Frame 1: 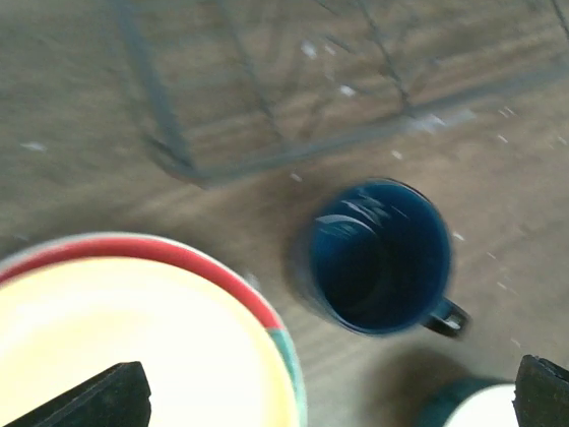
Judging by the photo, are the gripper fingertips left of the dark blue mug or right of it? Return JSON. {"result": "left"}
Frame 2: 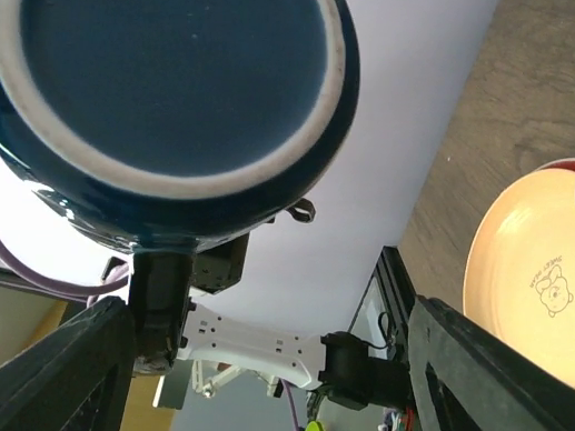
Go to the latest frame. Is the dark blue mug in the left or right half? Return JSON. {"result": "left"}
